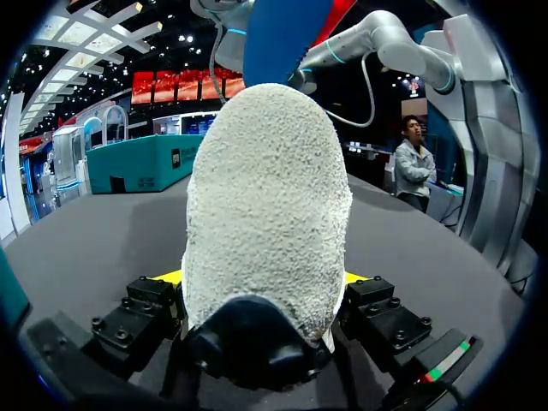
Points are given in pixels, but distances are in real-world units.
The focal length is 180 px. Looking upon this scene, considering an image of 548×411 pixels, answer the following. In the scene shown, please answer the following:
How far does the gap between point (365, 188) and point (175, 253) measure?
494mm

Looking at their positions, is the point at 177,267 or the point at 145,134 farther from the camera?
the point at 145,134

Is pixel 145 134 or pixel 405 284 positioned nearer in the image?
pixel 405 284

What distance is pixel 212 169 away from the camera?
0.067 meters

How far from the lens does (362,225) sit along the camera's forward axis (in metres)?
0.251

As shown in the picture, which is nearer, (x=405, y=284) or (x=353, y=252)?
(x=405, y=284)

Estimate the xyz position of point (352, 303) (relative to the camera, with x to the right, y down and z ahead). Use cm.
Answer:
(4.0, 4.6, 6.8)

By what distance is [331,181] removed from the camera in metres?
0.068

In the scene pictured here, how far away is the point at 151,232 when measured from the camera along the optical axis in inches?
8.51

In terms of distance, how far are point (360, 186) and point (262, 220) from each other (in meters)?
0.519

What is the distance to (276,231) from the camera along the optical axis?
6.3 cm

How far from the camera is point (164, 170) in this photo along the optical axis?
0.407 metres

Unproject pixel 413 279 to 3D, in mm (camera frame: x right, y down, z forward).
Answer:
(154, 79, 129)

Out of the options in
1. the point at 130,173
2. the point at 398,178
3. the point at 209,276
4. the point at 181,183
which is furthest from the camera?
the point at 398,178

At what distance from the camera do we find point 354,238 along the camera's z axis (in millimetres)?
217

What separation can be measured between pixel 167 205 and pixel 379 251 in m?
0.358

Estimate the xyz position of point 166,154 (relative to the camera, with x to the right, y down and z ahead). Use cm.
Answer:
(-26.0, -12.9, 40.9)

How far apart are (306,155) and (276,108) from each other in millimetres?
24

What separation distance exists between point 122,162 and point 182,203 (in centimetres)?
24.0

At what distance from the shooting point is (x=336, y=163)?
2.73 inches

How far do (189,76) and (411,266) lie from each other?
6.126 m

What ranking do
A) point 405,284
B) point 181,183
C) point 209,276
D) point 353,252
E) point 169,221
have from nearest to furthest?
point 209,276
point 405,284
point 353,252
point 169,221
point 181,183

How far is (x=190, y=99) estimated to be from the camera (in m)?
4.390
